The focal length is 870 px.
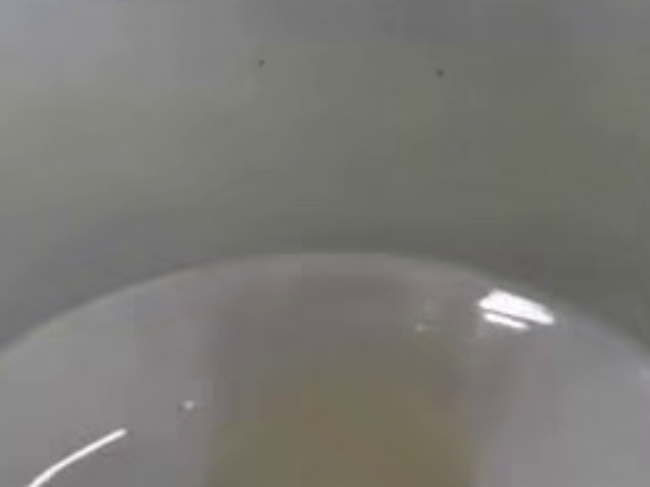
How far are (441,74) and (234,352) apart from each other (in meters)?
0.102

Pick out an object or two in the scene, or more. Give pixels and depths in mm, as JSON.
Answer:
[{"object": "baozi", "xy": [342, 451], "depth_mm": 230}]

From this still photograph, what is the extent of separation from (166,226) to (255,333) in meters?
0.044

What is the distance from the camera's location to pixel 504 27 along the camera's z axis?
262 mm

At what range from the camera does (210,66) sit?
0.250m

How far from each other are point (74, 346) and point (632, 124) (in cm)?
17.4

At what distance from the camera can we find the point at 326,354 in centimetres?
22.3

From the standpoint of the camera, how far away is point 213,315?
0.220 meters

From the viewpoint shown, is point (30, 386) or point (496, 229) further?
point (496, 229)

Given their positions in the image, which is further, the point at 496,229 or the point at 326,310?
the point at 496,229

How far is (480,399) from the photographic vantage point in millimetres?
232

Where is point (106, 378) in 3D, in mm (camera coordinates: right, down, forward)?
(-56, 35, 217)

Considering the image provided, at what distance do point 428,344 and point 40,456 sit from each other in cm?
10.5

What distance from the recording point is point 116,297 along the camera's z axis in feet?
0.705

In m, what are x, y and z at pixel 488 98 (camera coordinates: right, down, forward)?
(0.048, -0.042, 0.260)

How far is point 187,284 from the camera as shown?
0.217 metres

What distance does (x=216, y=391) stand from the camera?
0.732ft
